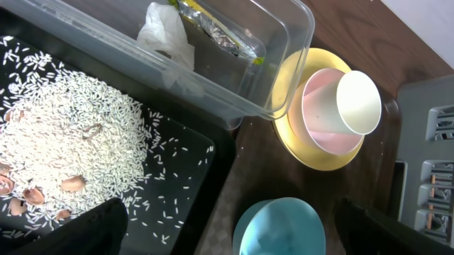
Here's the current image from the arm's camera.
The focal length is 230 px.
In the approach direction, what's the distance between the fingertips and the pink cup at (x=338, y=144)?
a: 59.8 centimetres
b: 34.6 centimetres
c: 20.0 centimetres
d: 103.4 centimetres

c

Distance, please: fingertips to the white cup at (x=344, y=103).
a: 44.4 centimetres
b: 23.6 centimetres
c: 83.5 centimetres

b

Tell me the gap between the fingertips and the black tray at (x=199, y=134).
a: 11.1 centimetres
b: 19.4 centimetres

b

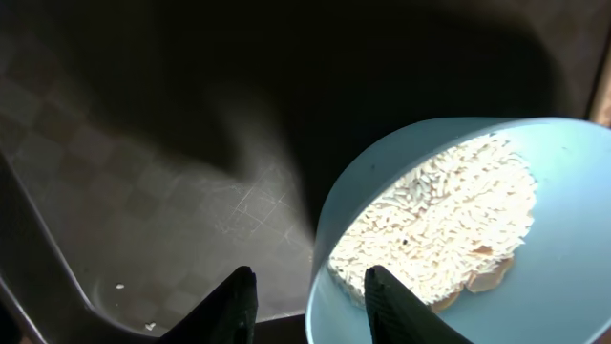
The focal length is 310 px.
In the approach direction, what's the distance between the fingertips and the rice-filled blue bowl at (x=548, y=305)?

2.0 centimetres

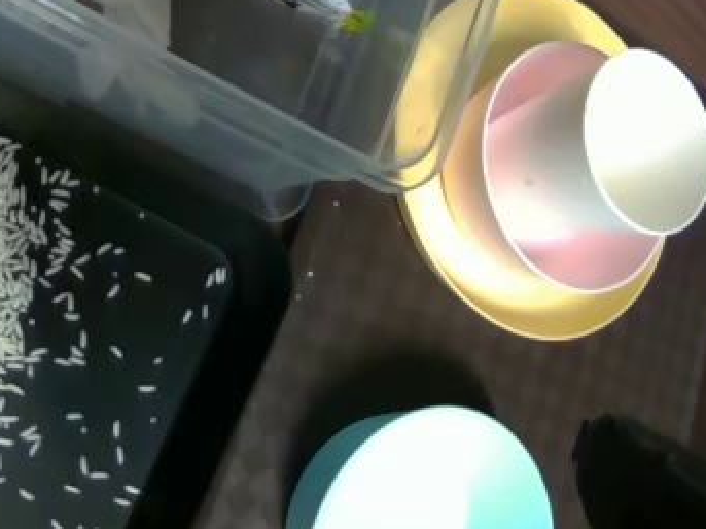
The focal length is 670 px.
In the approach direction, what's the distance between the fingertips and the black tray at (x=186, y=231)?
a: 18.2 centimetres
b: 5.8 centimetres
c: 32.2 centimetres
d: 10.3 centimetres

a

